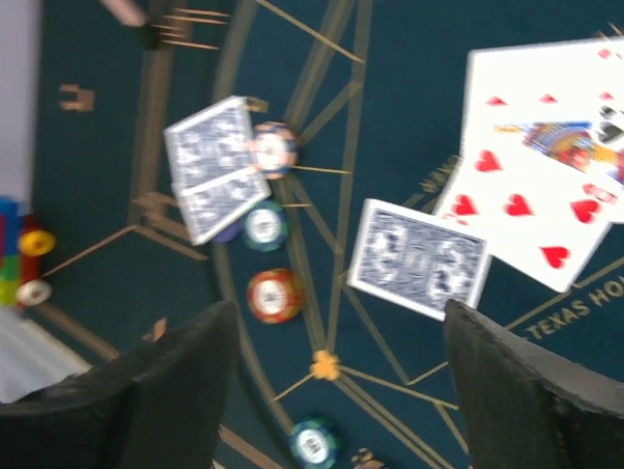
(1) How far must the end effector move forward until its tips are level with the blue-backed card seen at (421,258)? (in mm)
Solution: Approx. 118 millimeters
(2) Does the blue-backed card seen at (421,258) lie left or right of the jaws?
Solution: Right
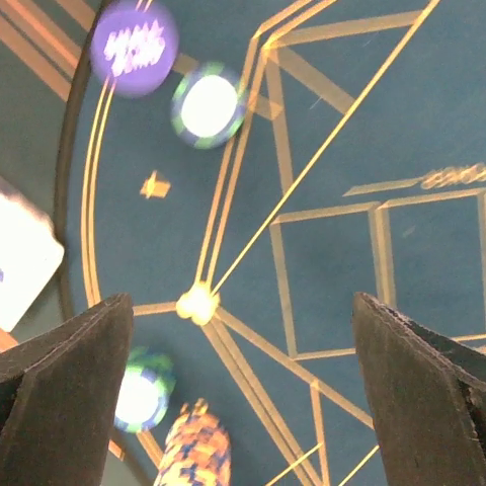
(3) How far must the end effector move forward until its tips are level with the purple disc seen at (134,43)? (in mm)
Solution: Approx. 171 millimeters
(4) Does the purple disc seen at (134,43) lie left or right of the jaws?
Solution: Left
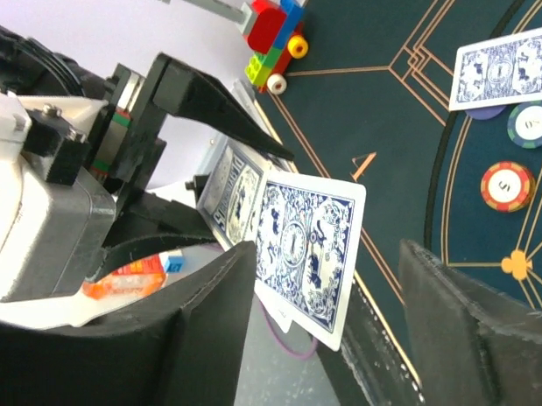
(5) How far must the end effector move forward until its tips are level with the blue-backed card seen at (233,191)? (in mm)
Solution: Approx. 83 millimeters
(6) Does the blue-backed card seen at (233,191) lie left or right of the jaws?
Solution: Left
